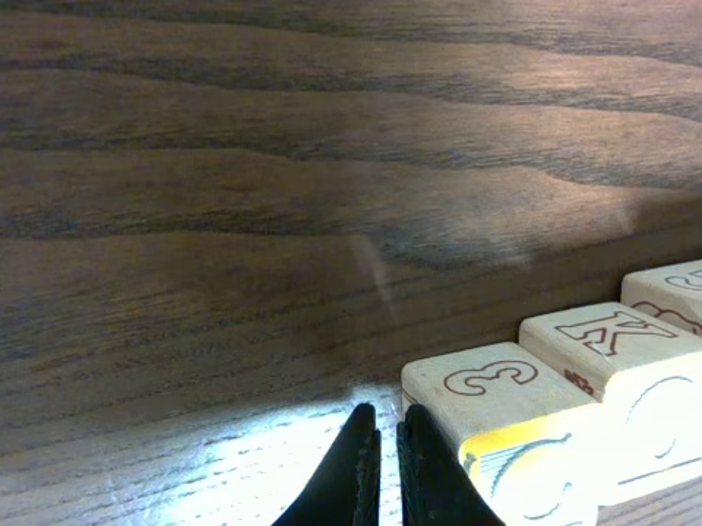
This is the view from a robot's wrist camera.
What depth would a depth sensor at the camera report for the spot at pixel (237, 138) in cm? No need to be exact. Number only. 9
Depth reading at the spot at pixel (655, 192) in cm? No need to be exact. Number only. 11
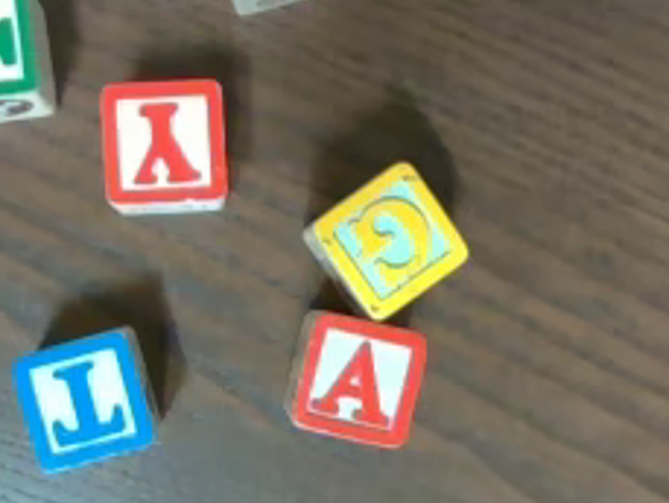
What depth would a depth sensor at the camera report for the spot at pixel (106, 244) in cm? No need to be exact. Number only. 26
Depth reading at the spot at pixel (165, 358) in cm? No need to be exact. Number only. 27
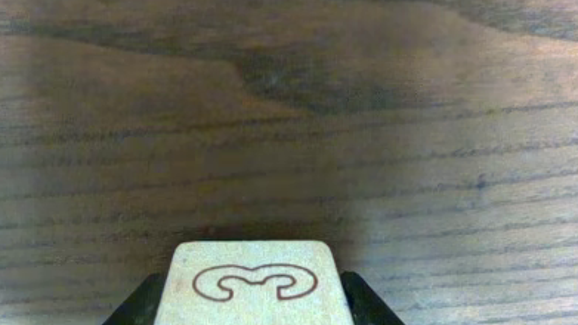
What depth would a depth sensor at the camera report for the spot at pixel (513, 80) in cm? No need to be exact. Number only. 10
Depth reading at the spot at pixel (25, 146) in cm? No need to be exact. Number only. 9
